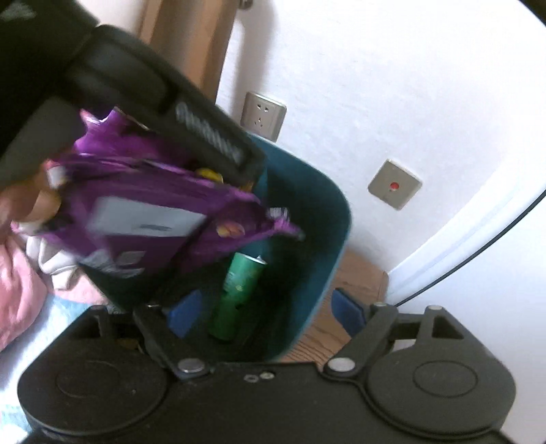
(1) In terms of distance to the camera, which is greater: the point at (x=113, y=424) or the point at (x=467, y=254)?
Solution: The point at (x=467, y=254).
(2) Given 20 millimetres, is the point at (x=301, y=413) nearer the camera than that?
Solution: Nope.
(3) distance from camera to the point at (x=459, y=320) (millimeters)? A rough figure will do.
Solution: About 316 millimetres.
(4) How far is the point at (x=148, y=423) from where the picture was taken (millimeters)? A rough figure will do.
Solution: About 36 millimetres.
(5) Quick one: depth of the point at (x=401, y=249) (millimeters)? A rough figure will do.
Solution: About 537 millimetres.
(6) What is the depth value of the point at (x=284, y=45) (millimeters)? A rough figure will do.
Solution: About 342 millimetres.
(7) I'm wondering how far the point at (x=467, y=254) is from the point at (x=284, y=45). (in millimeters) A rough figure will do.
Solution: About 515 millimetres.
